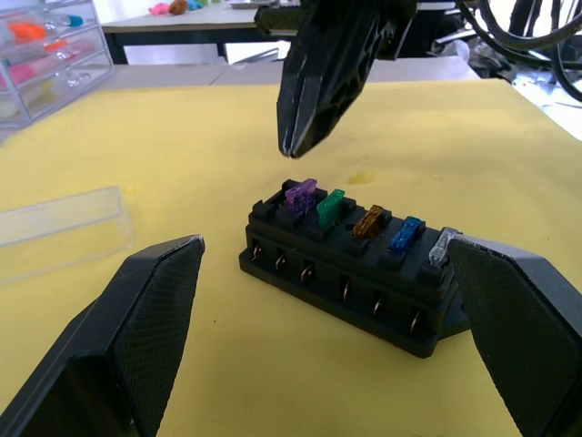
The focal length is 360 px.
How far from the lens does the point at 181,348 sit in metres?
0.085

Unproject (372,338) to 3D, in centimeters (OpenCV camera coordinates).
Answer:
(3.5, 5.2, 15.0)

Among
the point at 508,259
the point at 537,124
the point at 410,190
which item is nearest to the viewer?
the point at 508,259

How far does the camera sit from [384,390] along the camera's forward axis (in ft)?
0.419

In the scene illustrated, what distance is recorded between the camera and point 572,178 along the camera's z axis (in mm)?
235

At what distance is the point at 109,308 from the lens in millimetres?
64

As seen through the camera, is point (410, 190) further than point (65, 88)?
No

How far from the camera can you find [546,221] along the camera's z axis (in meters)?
0.200

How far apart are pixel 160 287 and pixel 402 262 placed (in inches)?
3.86

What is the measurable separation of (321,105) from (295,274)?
0.078 metres

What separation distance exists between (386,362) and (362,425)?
2.9 centimetres

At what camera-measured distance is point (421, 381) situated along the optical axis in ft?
0.426

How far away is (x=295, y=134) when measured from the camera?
144 millimetres

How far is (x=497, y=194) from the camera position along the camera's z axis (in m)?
0.225

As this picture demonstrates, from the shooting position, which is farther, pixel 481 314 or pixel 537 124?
pixel 537 124

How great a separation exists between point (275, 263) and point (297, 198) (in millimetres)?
34

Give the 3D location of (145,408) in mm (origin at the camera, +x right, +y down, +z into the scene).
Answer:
(-27, 37, 67)

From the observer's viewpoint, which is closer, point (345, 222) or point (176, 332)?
point (176, 332)

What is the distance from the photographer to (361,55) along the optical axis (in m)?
0.142

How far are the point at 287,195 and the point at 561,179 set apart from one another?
0.641 feet

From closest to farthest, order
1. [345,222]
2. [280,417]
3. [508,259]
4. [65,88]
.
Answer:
1. [508,259]
2. [280,417]
3. [345,222]
4. [65,88]

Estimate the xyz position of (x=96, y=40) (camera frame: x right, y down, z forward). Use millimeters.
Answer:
(-319, -290, 587)

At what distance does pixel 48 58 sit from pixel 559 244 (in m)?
0.590
